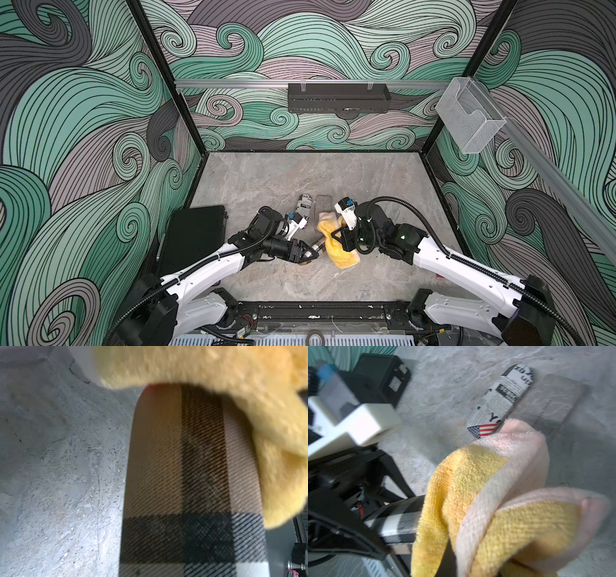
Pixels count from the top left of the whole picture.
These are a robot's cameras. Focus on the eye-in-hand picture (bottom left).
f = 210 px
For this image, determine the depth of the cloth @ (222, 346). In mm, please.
roughly 59 millimeters
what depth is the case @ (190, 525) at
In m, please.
roughly 0.069 meters
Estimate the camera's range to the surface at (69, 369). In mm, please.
roughly 211 millimeters
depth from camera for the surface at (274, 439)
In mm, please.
roughly 74 millimeters
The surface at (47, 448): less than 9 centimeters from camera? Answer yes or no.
no
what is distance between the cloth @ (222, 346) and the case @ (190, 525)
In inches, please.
roughly 2.0 inches
